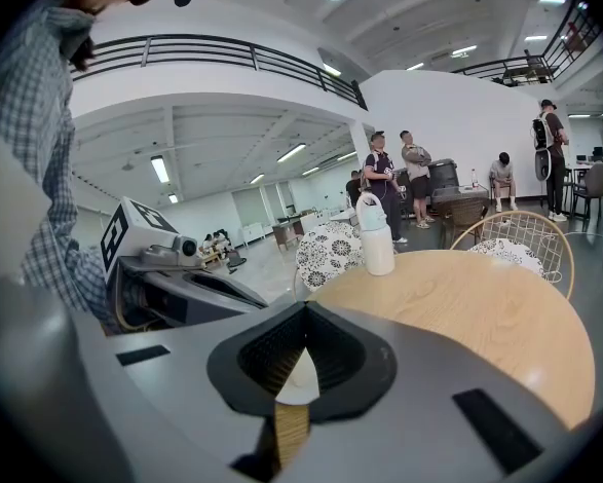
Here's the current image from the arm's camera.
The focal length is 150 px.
I need the actual distance from point (223, 131) to point (341, 225), not the on-screen one. Reply in plain English. Answer: 9.9 feet or so.
I need the actual distance from point (262, 283) to point (289, 268), not the on-screen one. Reply in plain English. Answer: 2.1 feet or so.
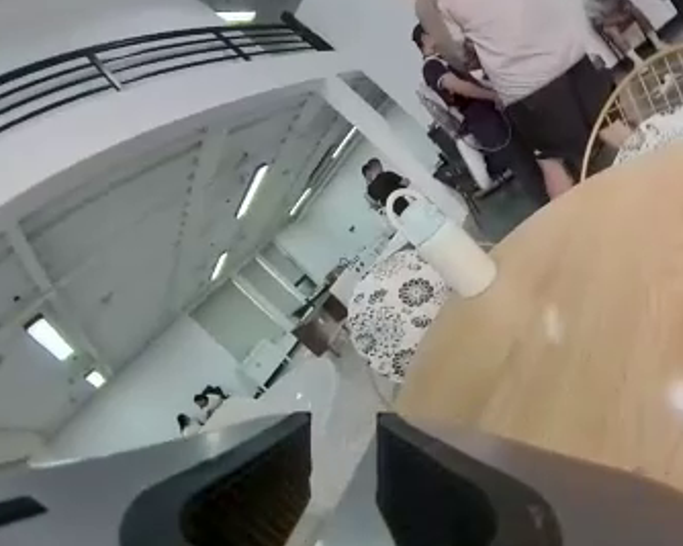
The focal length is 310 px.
I need the actual distance from point (133, 111) to point (285, 58), not the on-screen one. Reply in plain English. Answer: 6.8 feet or so.
I need the actual distance from point (258, 303) to point (133, 50), not the on-screen one. Reply in plain English. Answer: 14.3 feet or so.
